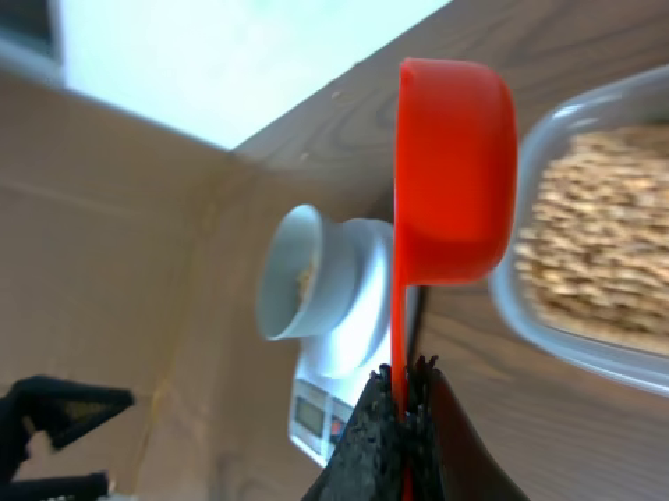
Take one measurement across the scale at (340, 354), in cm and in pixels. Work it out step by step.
Physical size ≈ 22.5 cm
Edges: (309, 455), (388, 224)
Size in pixels = sqrt((388 - 309)^2 + (455 - 224)^2) = 244 px
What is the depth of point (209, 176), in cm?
109.9
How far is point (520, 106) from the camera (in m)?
0.338
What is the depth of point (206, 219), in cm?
109.4
